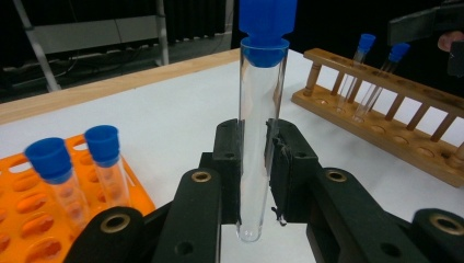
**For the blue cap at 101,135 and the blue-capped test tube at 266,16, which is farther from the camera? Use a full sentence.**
Given the blue cap at 101,135 and the blue-capped test tube at 266,16, the farther one from the lens is the blue cap.

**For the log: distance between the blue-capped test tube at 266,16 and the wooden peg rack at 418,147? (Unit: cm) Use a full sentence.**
A straight line from the blue-capped test tube at 266,16 to the wooden peg rack at 418,147 would be 35.0 cm long.

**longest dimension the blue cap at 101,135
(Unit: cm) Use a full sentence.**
The longest visible dimension of the blue cap at 101,135 is 2.3 cm.

